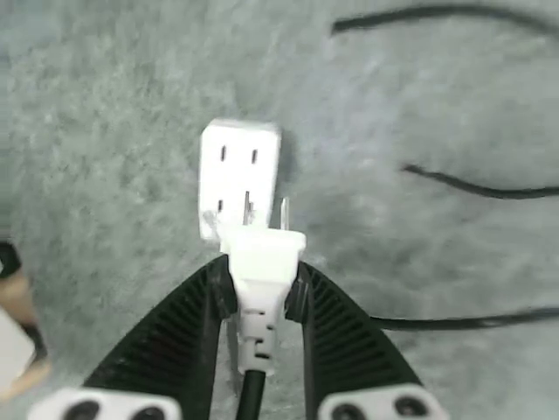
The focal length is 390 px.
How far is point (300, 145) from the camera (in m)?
0.175
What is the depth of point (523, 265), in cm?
20.3
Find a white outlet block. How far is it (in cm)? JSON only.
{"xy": [239, 157], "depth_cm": 15.7}
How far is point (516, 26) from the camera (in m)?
0.154
